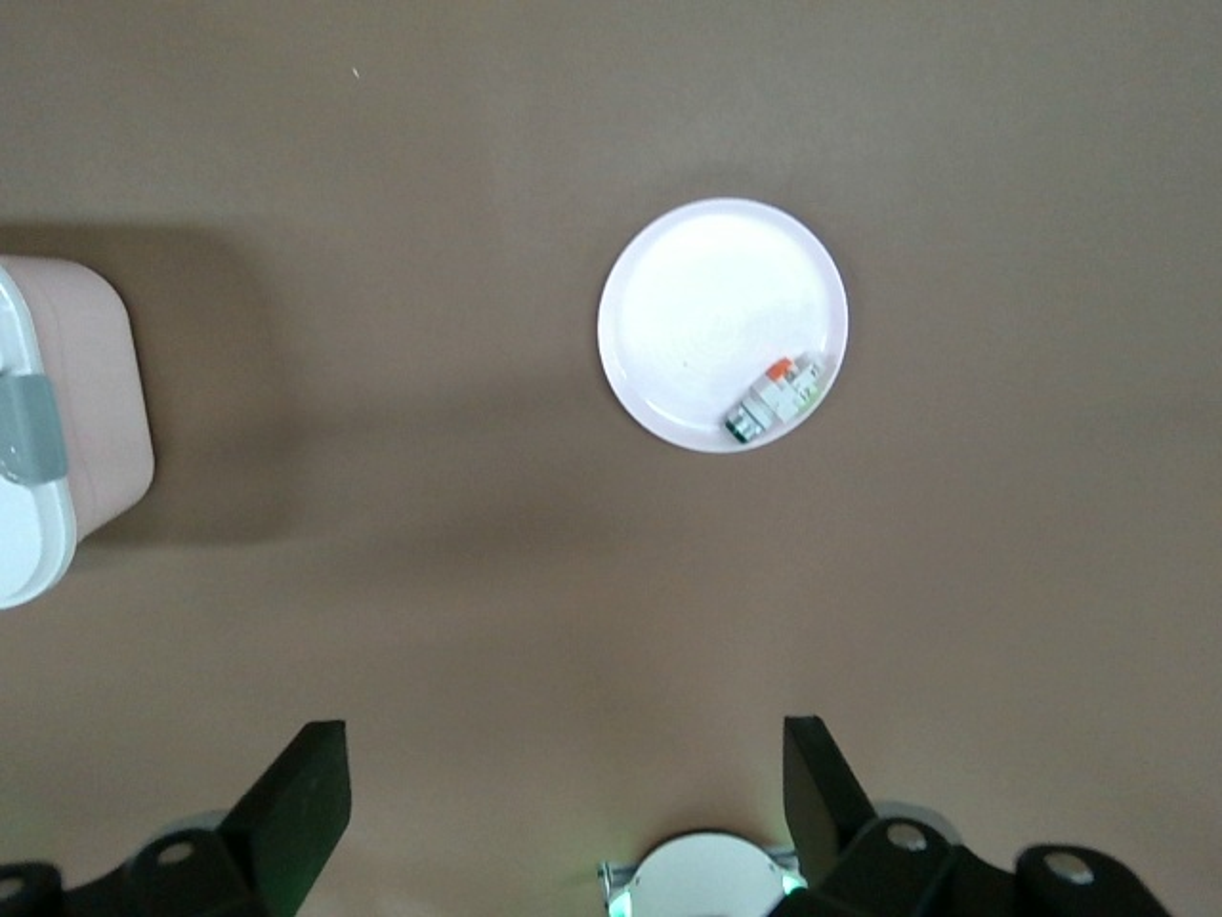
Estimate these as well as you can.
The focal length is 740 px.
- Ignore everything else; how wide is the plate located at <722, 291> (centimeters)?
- 18.9 cm
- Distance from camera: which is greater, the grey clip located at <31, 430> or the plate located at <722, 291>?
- the plate
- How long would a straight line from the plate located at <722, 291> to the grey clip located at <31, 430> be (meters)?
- 0.459 m
